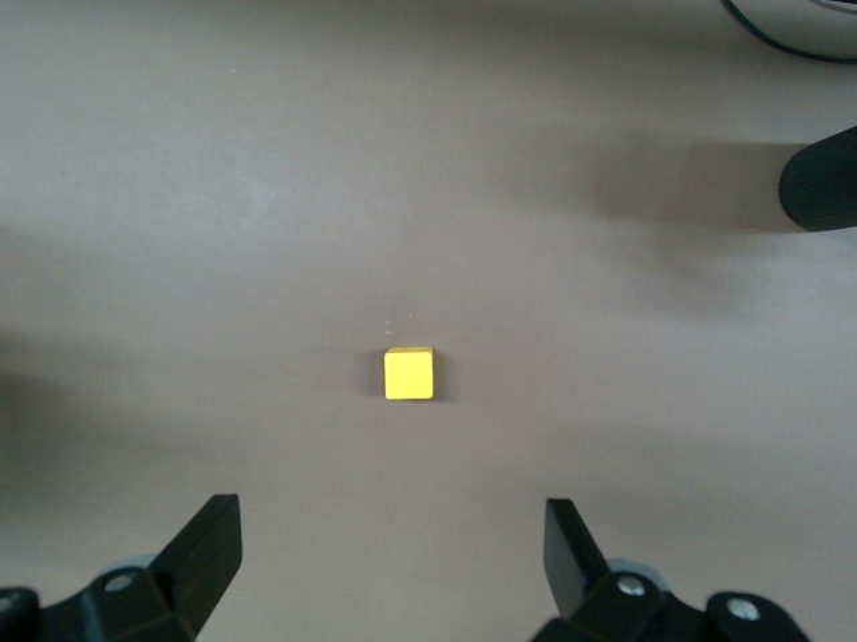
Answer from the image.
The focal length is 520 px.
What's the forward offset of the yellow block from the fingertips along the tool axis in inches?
14.9in in the pointing direction.
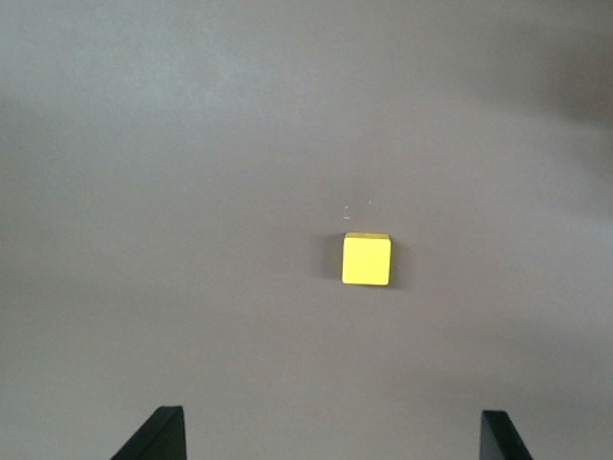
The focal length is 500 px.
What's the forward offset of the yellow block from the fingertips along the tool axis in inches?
14.7in in the pointing direction.
